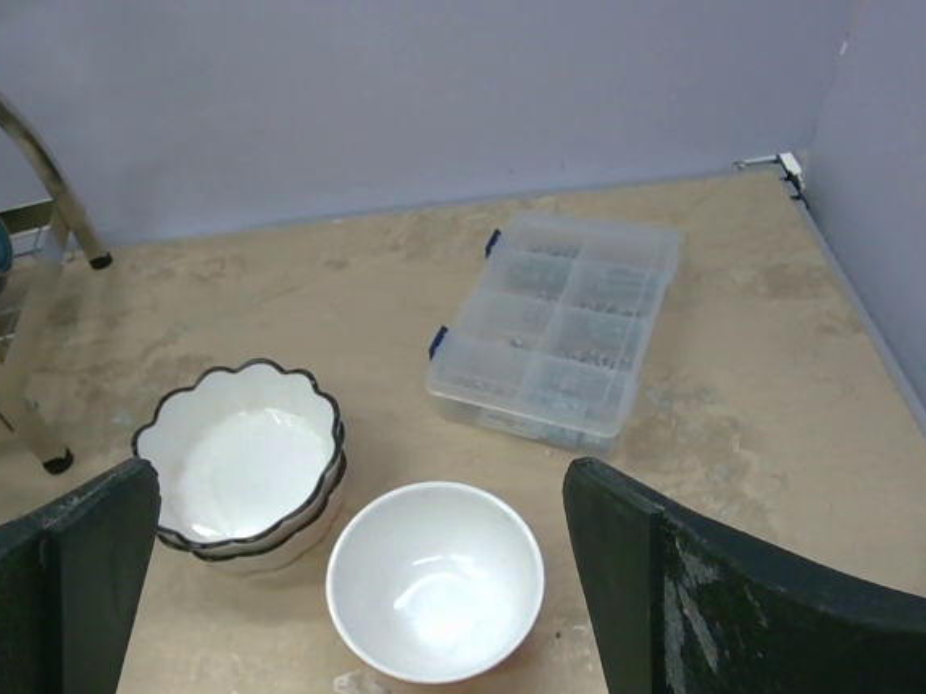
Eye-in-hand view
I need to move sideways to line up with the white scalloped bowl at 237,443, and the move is 9.0 centimeters left.
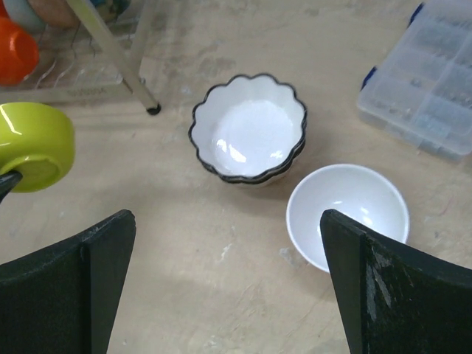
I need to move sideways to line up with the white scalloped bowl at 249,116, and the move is 2.6 centimeters right.
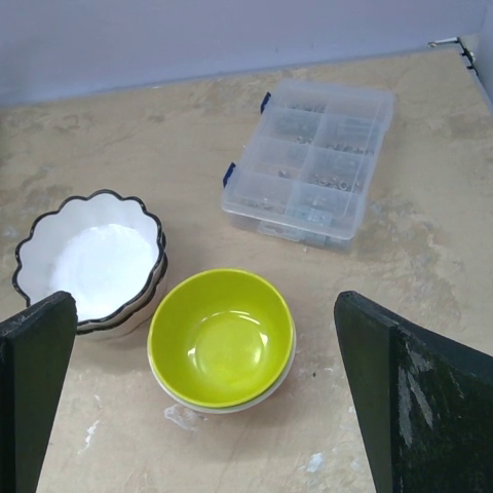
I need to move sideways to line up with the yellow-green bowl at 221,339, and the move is 1.2 centimeters right.
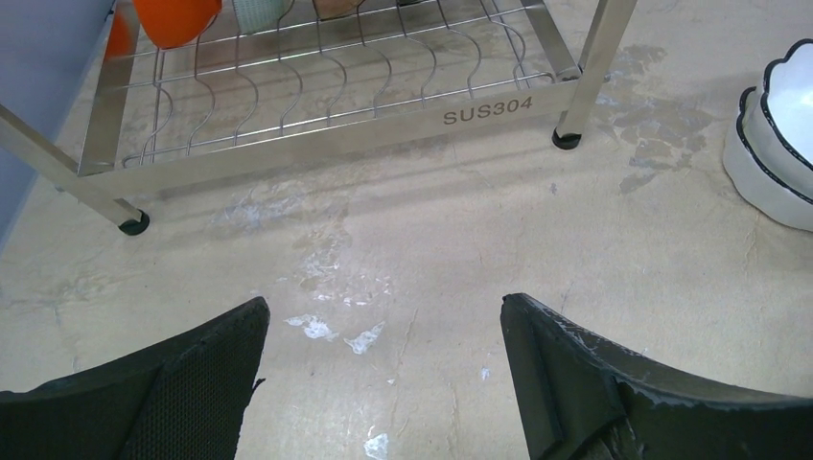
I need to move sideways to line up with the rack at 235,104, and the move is 16.8 centimeters left.
